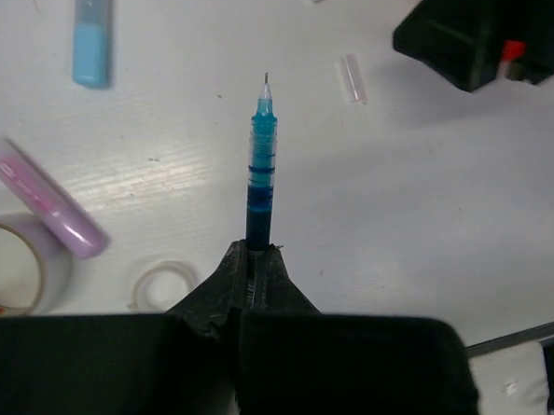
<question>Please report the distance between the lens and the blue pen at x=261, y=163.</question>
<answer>12.8 cm.</answer>
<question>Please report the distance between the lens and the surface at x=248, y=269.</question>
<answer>11.8 cm.</answer>
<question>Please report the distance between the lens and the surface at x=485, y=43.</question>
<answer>17.7 cm.</answer>
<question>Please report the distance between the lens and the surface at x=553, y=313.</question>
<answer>37.0 cm.</answer>
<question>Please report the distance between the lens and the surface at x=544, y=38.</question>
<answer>16.4 cm.</answer>
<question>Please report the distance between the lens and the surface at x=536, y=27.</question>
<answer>16.3 cm.</answer>
